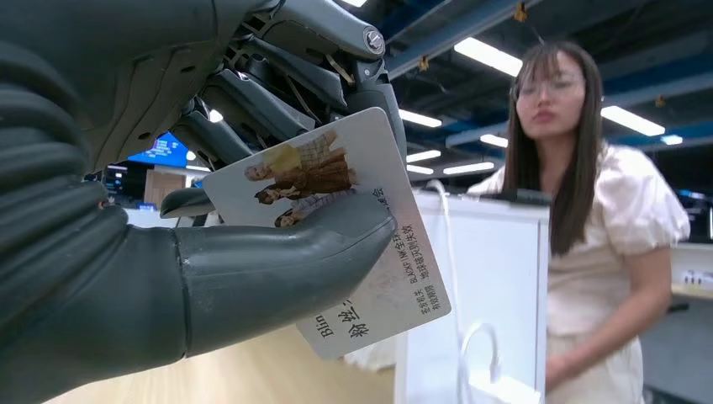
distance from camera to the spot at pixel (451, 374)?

Looks like 355 mm.

